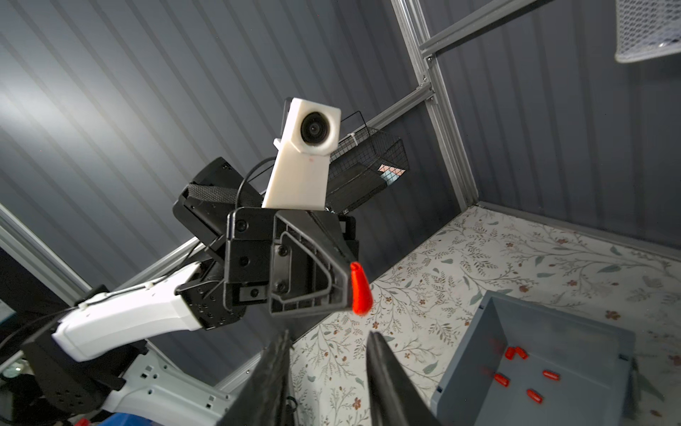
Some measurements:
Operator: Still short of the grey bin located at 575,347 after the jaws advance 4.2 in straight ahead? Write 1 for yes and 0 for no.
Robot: 1
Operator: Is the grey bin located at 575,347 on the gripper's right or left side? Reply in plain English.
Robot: For the grey bin located at 575,347, it's right.
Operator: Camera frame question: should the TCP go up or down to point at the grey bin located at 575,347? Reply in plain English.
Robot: Camera frame says down.
